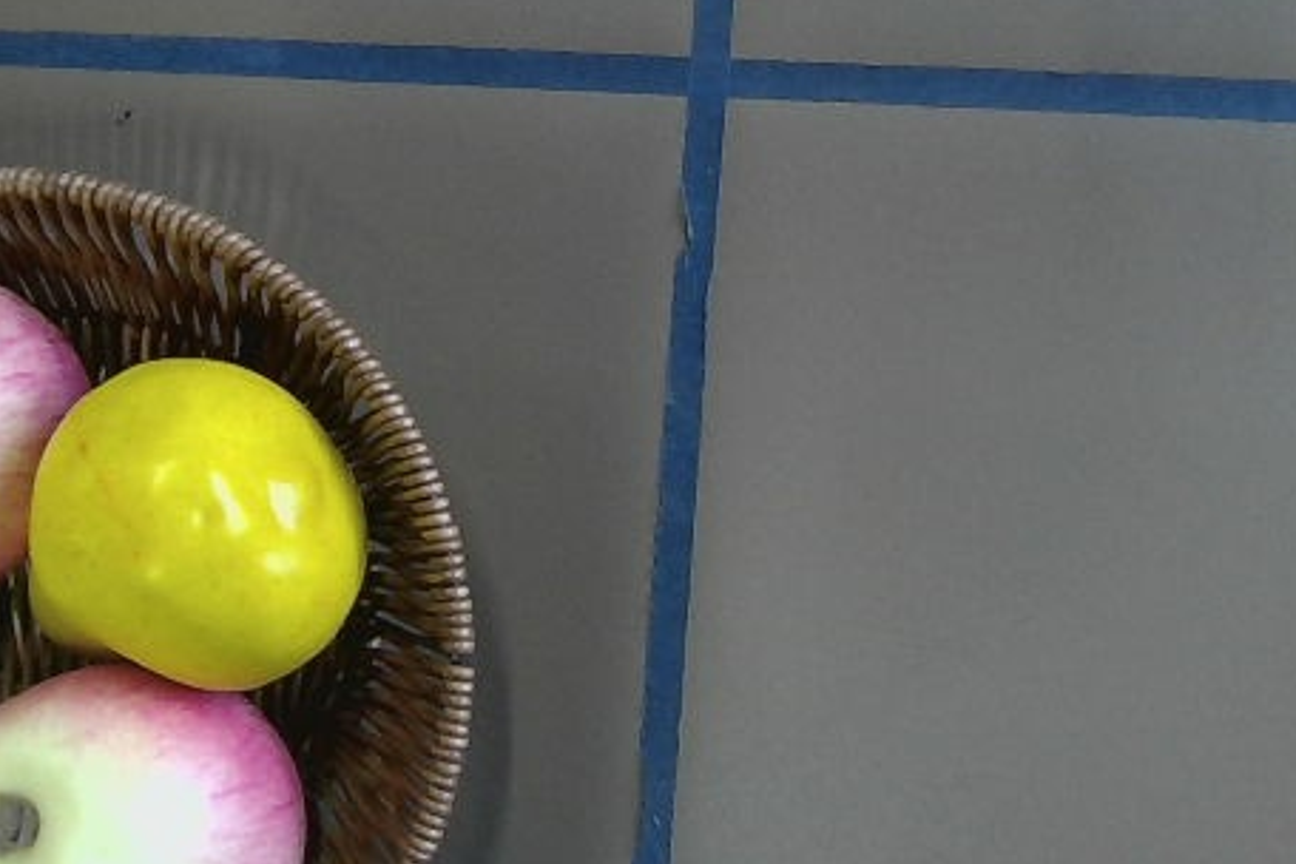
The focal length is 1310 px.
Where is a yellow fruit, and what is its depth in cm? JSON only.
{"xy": [200, 518], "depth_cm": 27.7}
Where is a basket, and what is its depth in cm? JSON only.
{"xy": [143, 277], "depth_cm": 33.4}
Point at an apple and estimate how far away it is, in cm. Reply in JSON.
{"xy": [112, 819], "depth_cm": 28.2}
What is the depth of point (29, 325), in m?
0.321
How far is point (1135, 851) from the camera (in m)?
0.334
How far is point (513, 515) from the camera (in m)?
0.349
